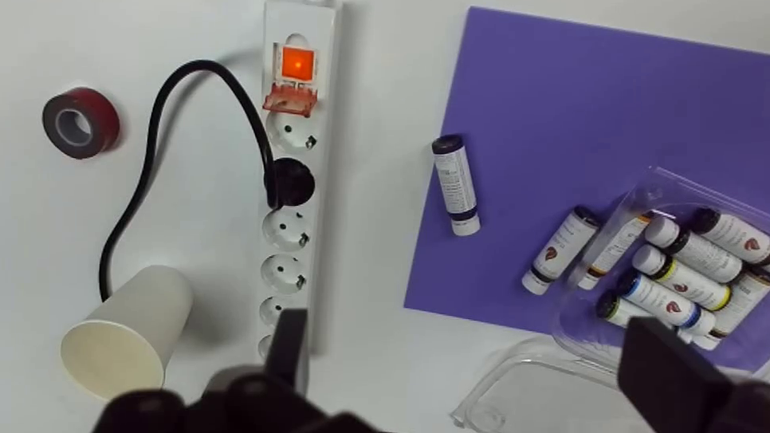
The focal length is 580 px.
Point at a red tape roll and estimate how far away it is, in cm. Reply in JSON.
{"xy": [80, 123], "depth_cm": 46.9}
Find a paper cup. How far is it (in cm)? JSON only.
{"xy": [123, 336], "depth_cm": 45.9}
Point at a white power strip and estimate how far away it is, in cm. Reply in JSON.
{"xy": [300, 239], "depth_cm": 48.8}
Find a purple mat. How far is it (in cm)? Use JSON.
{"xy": [563, 105], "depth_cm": 43.1}
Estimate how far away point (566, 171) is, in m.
0.456
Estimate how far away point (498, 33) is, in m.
0.412
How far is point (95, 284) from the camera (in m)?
0.571
